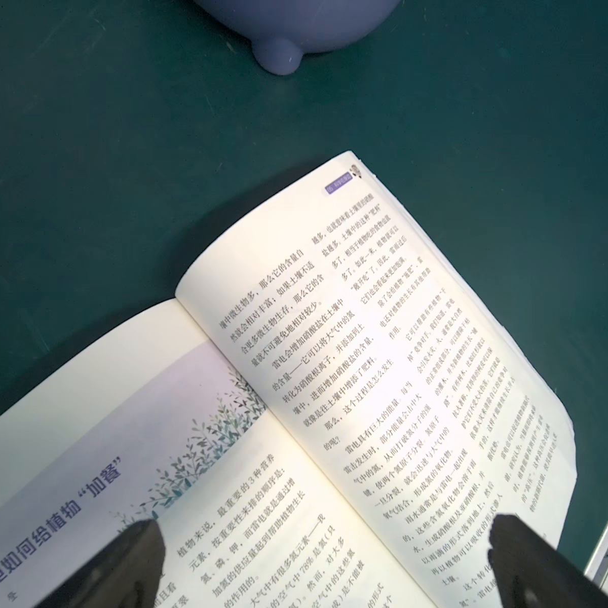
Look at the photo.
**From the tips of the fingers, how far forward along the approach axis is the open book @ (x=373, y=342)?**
9.3 cm

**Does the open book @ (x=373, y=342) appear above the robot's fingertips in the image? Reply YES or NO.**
YES

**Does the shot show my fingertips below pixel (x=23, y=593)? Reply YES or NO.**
NO

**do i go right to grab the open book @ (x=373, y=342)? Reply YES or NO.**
YES

